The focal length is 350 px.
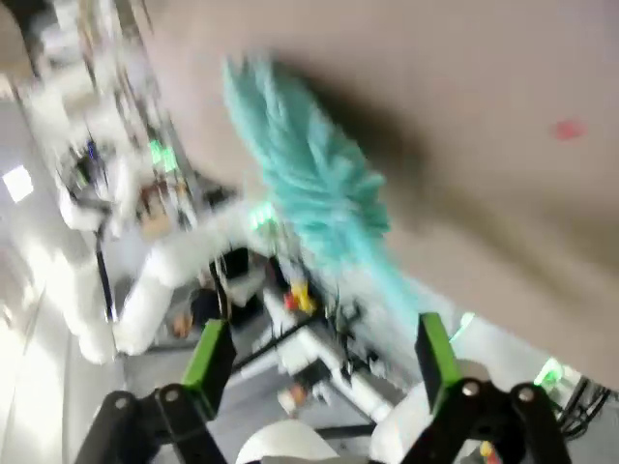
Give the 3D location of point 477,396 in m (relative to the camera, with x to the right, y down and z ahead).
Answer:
(0.051, 0.049, 0.090)

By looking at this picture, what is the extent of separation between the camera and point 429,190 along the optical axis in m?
0.26

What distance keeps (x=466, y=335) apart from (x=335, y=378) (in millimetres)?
666

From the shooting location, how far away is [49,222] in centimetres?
432.0

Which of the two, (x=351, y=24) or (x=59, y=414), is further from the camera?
(x=59, y=414)

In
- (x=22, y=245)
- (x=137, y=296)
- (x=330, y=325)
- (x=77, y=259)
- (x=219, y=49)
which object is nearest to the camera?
(x=219, y=49)

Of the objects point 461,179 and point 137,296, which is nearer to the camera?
point 461,179

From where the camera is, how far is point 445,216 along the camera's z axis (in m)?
0.26

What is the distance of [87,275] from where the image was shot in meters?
0.90

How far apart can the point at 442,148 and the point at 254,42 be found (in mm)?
265

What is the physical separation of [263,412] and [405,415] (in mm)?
3475

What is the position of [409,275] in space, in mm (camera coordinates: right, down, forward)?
(104, 39, 348)

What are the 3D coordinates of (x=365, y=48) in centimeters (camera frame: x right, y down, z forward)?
(4.3, -14.3, 23.6)

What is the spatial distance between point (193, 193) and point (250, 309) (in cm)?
119.9

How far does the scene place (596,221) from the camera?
0.15 metres

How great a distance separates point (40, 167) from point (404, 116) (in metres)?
6.64

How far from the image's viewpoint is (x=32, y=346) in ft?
7.37

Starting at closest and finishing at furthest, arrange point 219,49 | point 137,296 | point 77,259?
point 219,49 < point 137,296 < point 77,259

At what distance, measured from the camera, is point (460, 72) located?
0.595 ft

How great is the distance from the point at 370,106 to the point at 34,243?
15.332 feet

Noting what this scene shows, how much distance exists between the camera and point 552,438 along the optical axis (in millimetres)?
66

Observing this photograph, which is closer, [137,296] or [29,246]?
[137,296]

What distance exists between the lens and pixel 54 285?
3.46 m
